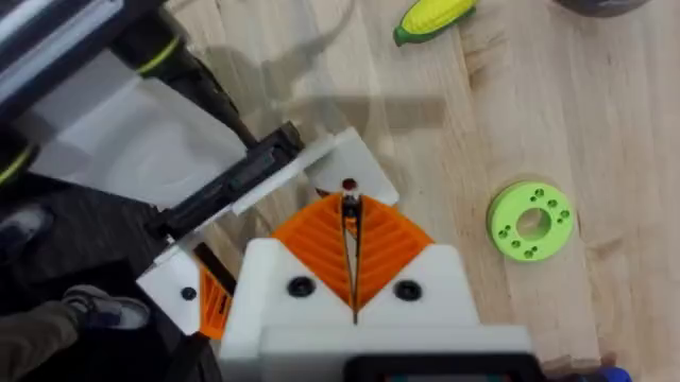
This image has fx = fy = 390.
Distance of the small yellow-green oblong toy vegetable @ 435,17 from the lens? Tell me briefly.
The small yellow-green oblong toy vegetable @ 435,17 is at a depth of 360 mm.
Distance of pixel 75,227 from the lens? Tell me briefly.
Pixel 75,227 is at a depth of 1323 mm.
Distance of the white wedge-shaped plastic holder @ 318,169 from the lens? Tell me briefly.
The white wedge-shaped plastic holder @ 318,169 is at a depth of 236 mm.
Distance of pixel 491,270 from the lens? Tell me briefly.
Pixel 491,270 is at a depth of 448 mm.
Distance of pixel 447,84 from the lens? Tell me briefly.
Pixel 447,84 is at a depth of 405 mm.
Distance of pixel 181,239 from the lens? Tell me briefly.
Pixel 181,239 is at a depth of 255 mm.
